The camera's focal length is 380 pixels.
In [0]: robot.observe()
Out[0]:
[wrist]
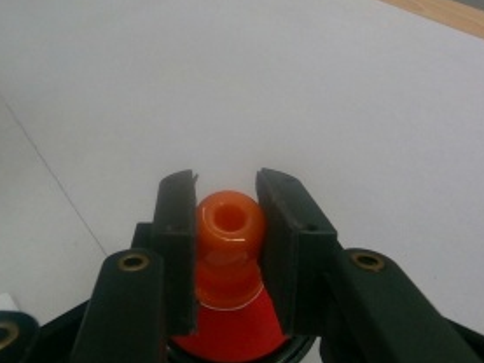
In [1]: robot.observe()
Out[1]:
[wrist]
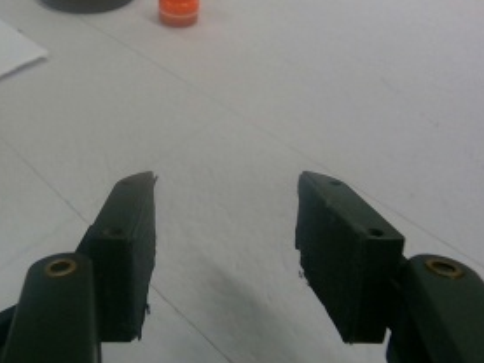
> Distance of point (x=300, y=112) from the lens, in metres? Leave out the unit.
0.20
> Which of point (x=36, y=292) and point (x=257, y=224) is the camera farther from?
point (x=257, y=224)
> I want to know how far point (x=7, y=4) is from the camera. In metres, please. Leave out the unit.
0.23
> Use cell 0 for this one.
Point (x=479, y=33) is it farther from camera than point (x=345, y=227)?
Yes
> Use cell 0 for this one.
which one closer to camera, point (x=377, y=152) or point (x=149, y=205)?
point (x=149, y=205)
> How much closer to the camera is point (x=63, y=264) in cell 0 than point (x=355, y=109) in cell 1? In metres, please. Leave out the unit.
0.06
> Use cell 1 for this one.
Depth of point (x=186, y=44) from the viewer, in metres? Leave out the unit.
0.23
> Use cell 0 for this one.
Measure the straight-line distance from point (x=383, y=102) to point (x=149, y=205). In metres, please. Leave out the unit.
0.15
